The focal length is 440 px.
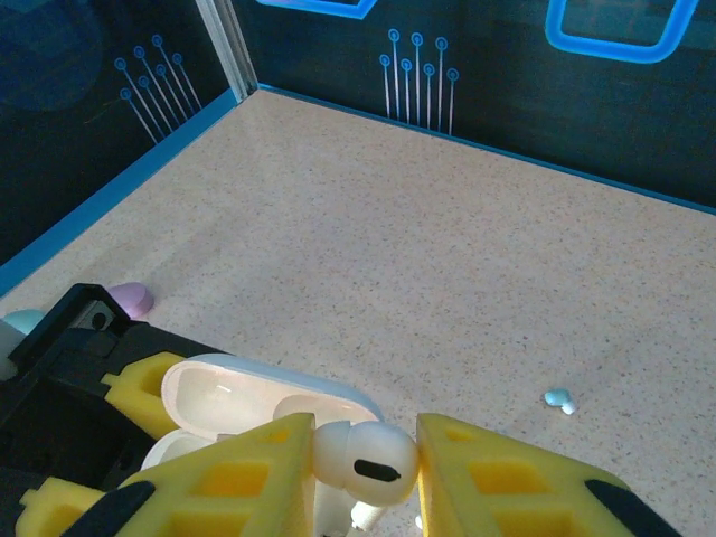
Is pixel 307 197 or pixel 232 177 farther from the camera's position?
pixel 232 177

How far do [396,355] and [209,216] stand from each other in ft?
1.125

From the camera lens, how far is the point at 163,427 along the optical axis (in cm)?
12.5

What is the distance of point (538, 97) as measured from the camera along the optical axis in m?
0.552

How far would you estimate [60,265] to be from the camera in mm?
602

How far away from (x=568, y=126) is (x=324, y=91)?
0.409m

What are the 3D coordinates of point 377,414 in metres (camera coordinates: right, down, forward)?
(0.004, 0.034, 0.104)

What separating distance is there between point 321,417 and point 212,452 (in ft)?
0.127

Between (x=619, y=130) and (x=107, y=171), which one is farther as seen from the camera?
(x=107, y=171)

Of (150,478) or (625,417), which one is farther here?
(625,417)

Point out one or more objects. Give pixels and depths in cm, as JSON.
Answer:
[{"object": "white earbud", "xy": [364, 457], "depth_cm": 8.5}]

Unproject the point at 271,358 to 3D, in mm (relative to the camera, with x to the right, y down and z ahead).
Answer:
(-95, 92, 471)

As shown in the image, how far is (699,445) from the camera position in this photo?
36.5 cm

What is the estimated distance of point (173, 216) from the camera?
0.630 meters

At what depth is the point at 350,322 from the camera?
0.484 m

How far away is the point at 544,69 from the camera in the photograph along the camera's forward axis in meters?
0.525

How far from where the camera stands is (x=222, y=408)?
4.44 inches

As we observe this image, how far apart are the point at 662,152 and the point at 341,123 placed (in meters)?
0.447
